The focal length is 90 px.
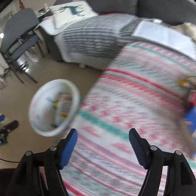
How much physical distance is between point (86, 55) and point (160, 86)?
1.684 ft

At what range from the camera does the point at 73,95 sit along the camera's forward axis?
0.249 metres

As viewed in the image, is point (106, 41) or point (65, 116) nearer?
point (65, 116)

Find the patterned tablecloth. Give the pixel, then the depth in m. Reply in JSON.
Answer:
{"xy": [125, 105], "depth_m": 0.190}

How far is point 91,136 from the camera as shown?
170 millimetres

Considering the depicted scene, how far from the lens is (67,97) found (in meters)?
0.309

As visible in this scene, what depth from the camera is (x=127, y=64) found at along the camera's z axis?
0.251 m

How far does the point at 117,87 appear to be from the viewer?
0.216 meters

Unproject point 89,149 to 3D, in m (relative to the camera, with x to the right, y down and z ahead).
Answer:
(-0.017, 0.097, 0.156)

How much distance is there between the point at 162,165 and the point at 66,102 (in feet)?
0.989

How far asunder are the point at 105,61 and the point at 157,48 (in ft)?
1.050

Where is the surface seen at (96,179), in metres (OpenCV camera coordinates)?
(-0.005, 0.146, 0.122)

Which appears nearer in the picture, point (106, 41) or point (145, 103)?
point (145, 103)

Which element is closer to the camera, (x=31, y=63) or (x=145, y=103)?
(x=145, y=103)

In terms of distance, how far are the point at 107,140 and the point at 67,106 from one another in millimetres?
192

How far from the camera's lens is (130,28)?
336 mm

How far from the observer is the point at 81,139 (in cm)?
17.1

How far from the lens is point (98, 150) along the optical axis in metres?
0.152
